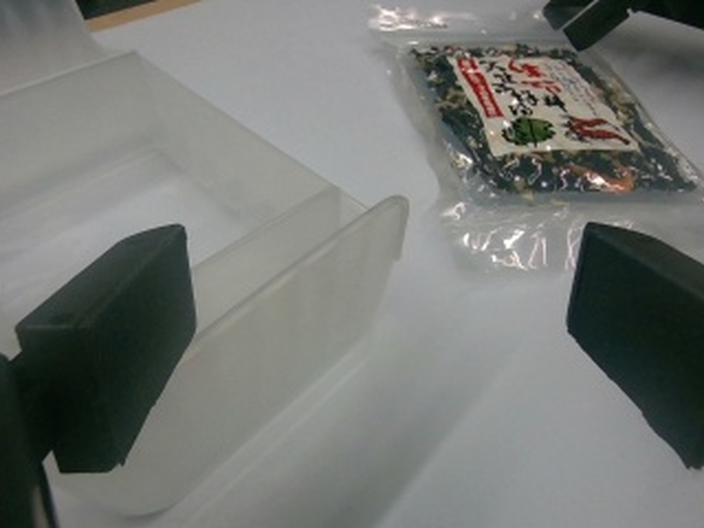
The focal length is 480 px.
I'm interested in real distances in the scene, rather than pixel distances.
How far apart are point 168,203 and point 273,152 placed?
84 mm

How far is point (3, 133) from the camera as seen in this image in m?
0.232

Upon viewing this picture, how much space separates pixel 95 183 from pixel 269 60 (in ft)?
0.589

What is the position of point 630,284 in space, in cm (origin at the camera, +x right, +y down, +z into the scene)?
(4.9, 0.4, 8.3)

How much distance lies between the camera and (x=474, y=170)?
0.283 m

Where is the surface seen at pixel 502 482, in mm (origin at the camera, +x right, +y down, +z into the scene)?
(56, 81, 176)

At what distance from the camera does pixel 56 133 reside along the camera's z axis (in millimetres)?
249

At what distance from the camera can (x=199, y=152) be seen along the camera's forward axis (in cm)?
26.6

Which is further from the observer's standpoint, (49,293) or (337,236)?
(49,293)

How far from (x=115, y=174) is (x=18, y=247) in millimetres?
67

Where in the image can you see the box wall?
[306, 273]

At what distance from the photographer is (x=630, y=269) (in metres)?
0.083

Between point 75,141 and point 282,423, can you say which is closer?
point 282,423

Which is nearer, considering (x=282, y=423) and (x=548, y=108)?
(x=282, y=423)

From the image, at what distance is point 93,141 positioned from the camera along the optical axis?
0.266m

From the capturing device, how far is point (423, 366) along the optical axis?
20.7cm

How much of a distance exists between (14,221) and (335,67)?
0.251 m

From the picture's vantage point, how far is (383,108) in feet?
1.127
